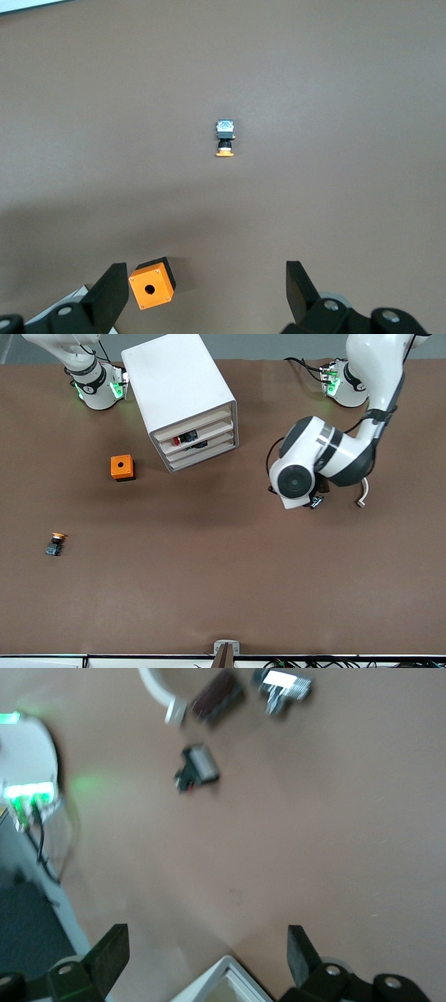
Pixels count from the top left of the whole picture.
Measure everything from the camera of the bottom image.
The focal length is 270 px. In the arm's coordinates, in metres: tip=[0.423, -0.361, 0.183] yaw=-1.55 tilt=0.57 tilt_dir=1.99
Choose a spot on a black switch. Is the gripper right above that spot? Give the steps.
Black switch: at (195, 769)
Going straight down, the gripper lands at: (297, 848)
Gap right in the image: about -0.121 m
Gap up in the image: about 0.092 m
Image right, in the arm's axes = (cos(yaw), sin(yaw)) = (cos(-1.55), sin(-1.55)) = (0.021, -1.000)
Image up, in the arm's axes = (-sin(yaw), cos(yaw)) = (1.000, 0.021)
Move = gap right * image right + gap up * image up = -0.121 * (0.021, -1.000) + 0.092 * (1.000, 0.021) = (0.089, 0.123) m
New position = tip + move = (0.423, -0.361) + (0.089, 0.123) = (0.512, -0.238) m
Length of the move = sqrt(0.089^2 + 0.123^2) = 0.152 m
Lined up (within 0.02 m)? 0.152 >= 0.02, so no
